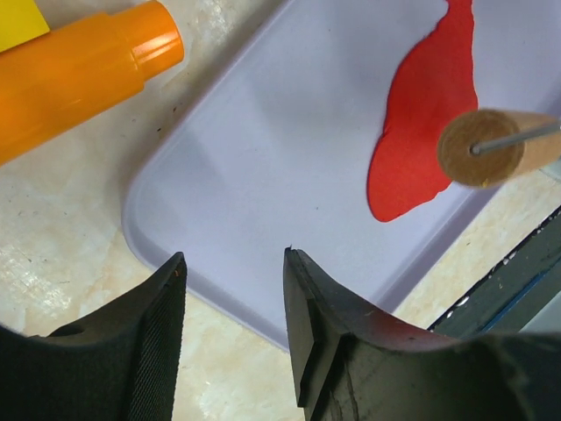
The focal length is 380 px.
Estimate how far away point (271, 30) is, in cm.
18.2
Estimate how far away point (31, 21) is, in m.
0.122
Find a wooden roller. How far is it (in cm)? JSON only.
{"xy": [480, 170], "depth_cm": 14.1}
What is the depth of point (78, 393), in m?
0.055
